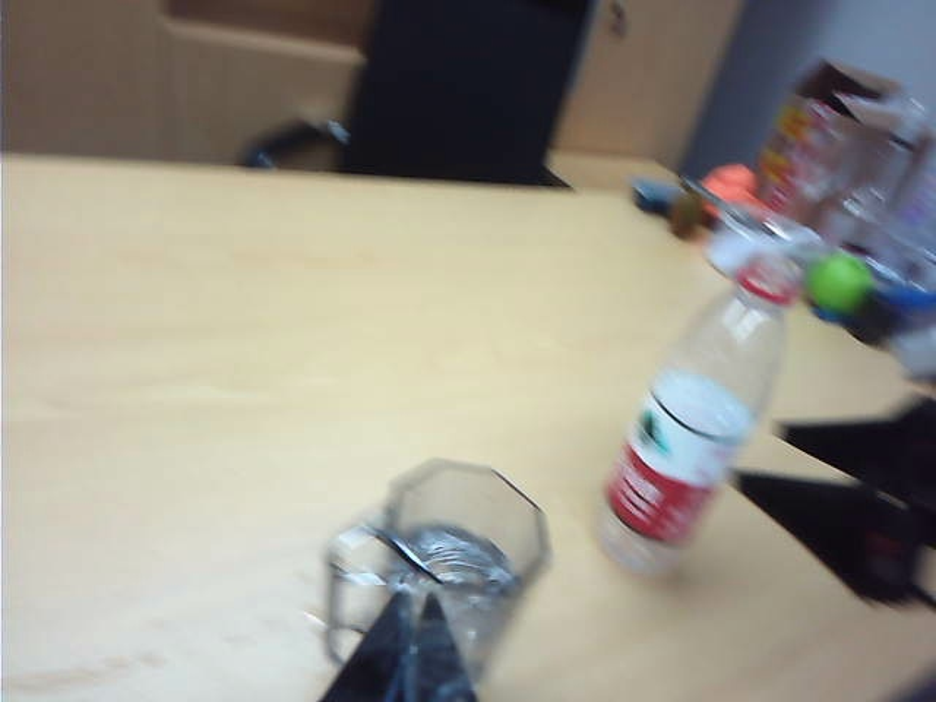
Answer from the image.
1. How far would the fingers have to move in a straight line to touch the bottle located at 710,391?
13.5 in.
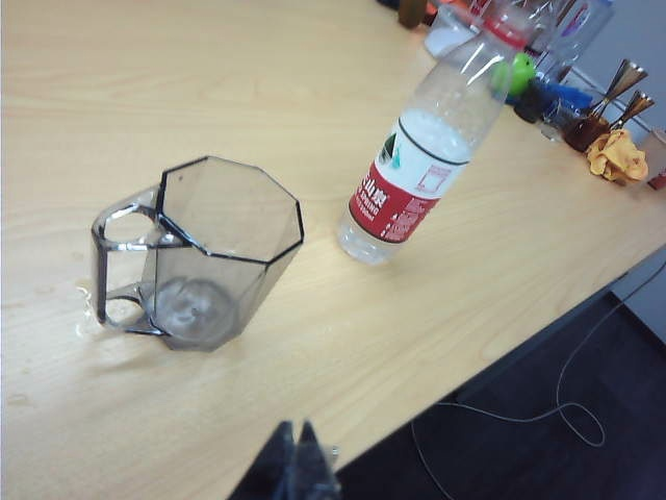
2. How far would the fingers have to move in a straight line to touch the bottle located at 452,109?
11.8 in.
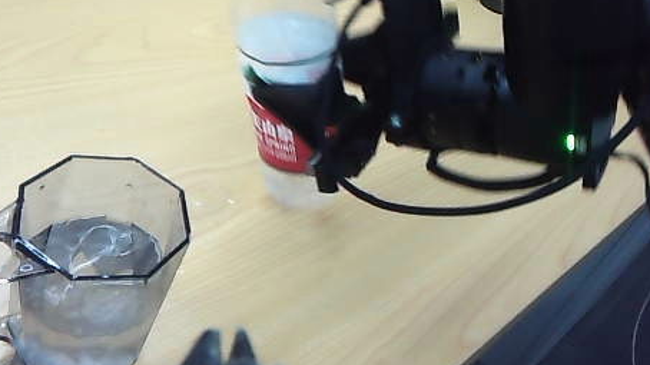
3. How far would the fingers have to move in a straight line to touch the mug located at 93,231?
10.4 in.
